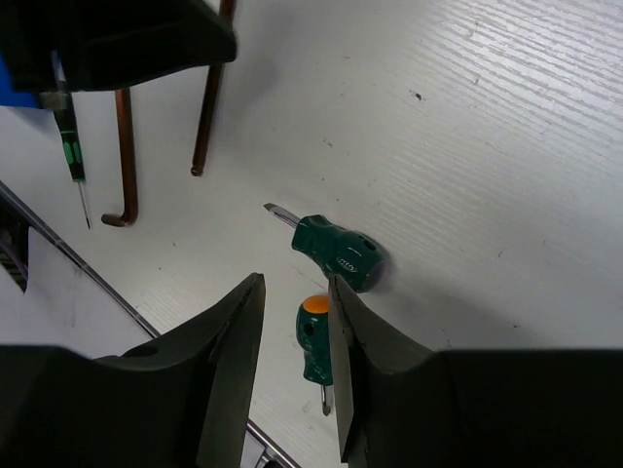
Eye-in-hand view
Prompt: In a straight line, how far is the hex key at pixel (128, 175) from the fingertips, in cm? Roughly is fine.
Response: roughly 26 centimetres

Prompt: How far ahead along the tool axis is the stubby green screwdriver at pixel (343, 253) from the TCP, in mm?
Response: roughly 55 millimetres

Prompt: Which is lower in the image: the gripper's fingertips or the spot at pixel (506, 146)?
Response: the gripper's fingertips

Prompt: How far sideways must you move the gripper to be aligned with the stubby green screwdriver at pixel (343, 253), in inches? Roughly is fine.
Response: 1 inch to the right

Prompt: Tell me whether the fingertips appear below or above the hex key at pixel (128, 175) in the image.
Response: below

